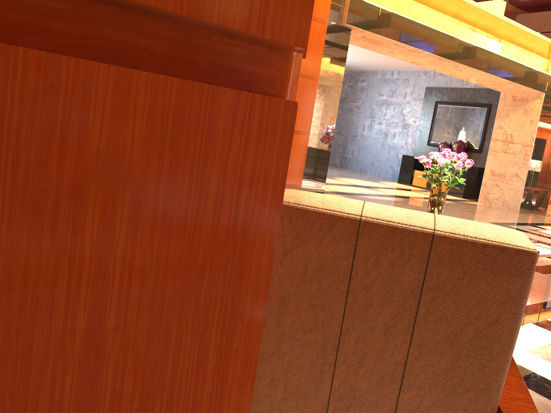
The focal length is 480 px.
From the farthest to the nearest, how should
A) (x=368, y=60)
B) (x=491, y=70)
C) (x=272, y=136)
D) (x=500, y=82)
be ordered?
(x=368, y=60), (x=500, y=82), (x=491, y=70), (x=272, y=136)

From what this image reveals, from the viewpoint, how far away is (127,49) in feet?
1.26

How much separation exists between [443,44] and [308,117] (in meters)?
3.15

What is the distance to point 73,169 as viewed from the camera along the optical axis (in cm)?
35

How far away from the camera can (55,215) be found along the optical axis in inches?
13.9

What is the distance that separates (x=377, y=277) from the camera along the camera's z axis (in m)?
0.99

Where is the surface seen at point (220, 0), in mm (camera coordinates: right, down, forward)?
(-46, -155, 394)

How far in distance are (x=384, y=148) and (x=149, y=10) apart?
15780 mm

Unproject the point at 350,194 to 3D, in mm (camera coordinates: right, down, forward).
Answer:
(1470, 148, 9408)

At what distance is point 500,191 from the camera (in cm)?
1133

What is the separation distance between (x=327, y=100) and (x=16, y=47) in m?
7.04

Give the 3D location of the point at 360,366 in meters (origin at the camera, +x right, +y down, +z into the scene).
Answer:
(0.19, 0.39, 1.04)

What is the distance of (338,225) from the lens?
3.24 feet

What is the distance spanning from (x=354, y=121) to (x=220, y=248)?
16.8 metres

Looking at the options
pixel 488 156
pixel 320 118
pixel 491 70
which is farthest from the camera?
pixel 488 156

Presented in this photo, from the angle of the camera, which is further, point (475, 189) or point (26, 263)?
point (475, 189)

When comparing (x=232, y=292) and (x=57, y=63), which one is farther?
(x=232, y=292)

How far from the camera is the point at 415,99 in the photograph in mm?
14770

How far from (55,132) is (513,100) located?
1242 cm

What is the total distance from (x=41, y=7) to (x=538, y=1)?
308 inches

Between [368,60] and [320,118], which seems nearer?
[320,118]

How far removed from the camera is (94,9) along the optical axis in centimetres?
36

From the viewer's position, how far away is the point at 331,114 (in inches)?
287
